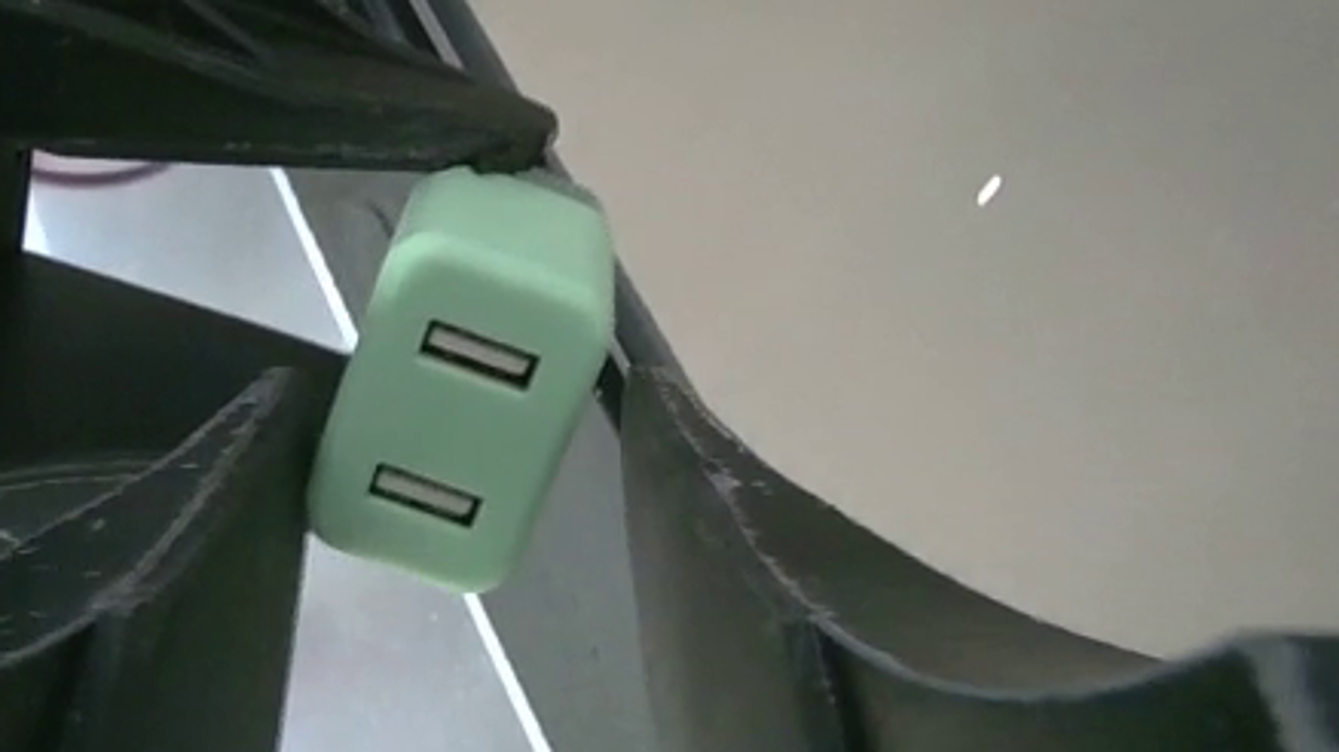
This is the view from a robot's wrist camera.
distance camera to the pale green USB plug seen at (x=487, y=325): 12.6 centimeters.
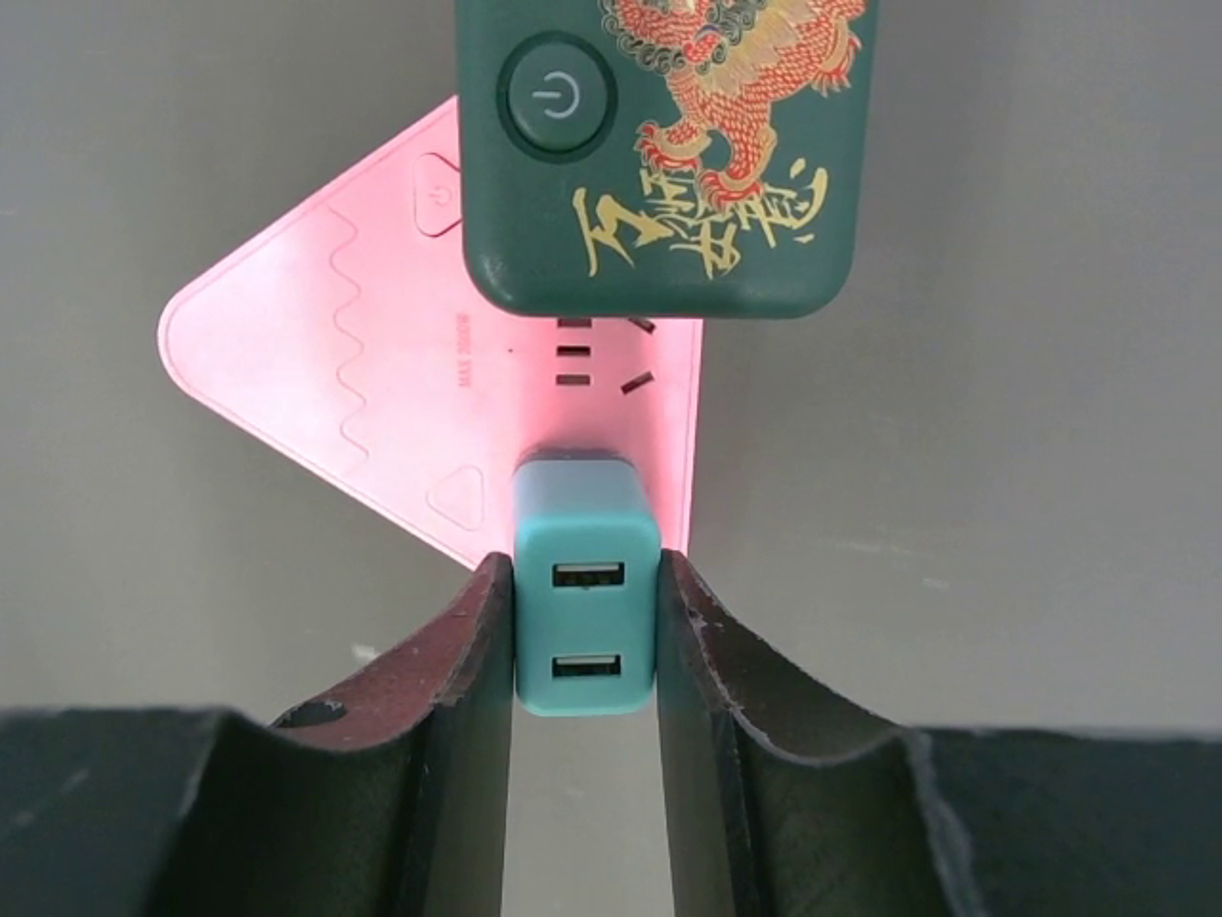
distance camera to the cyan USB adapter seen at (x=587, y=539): 12.7 centimeters.
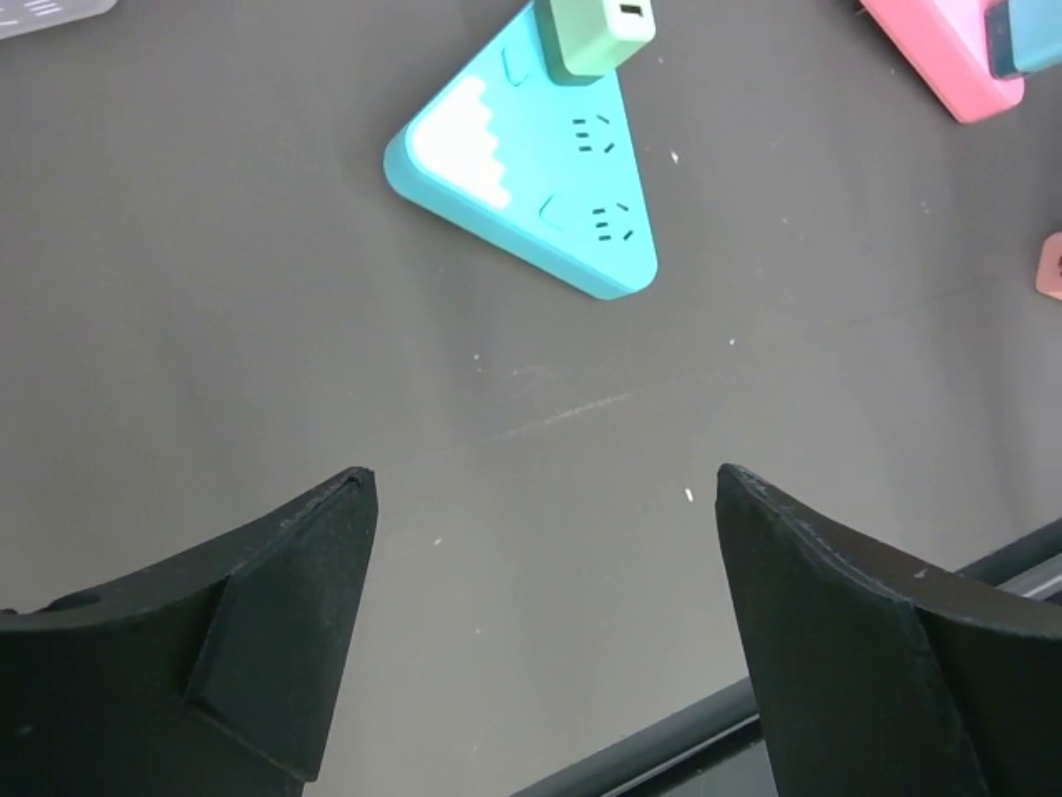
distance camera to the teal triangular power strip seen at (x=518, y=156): 28.2 centimeters.
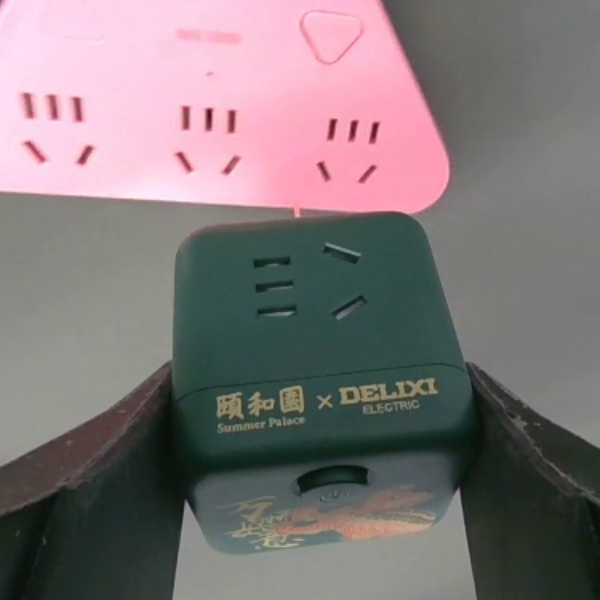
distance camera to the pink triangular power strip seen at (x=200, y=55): 16.4 centimeters.
